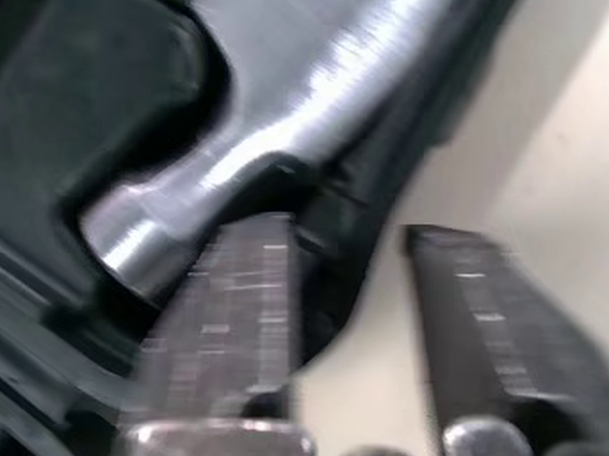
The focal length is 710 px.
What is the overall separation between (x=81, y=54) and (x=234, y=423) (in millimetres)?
82

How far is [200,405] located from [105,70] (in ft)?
0.239

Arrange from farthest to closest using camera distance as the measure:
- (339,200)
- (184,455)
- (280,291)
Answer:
(339,200) > (280,291) > (184,455)

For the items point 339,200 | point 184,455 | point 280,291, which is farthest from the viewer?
point 339,200

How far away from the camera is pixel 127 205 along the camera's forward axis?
0.381 feet

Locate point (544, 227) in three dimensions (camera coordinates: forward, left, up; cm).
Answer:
(12.2, -4.1, 0.0)

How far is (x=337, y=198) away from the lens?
0.369ft

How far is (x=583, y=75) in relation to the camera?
0.406ft

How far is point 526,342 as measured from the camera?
0.239ft

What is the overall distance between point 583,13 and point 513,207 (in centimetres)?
3.7

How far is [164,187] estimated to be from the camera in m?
0.115

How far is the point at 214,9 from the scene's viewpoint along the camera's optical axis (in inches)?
4.44

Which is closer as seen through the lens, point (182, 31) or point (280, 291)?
point (280, 291)

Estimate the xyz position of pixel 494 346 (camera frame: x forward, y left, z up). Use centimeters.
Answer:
(7.2, -1.9, -1.2)

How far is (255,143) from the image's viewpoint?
113 mm

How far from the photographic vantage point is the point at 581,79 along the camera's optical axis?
12.4 centimetres

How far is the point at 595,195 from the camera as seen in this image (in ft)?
0.398

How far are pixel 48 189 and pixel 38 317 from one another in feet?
0.071

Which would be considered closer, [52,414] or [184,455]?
[184,455]

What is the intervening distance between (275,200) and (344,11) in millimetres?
32

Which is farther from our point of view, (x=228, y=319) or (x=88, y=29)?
(x=88, y=29)

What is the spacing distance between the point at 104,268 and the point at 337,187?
0.135ft

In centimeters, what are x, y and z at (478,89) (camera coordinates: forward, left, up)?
(12.5, -3.1, 2.5)
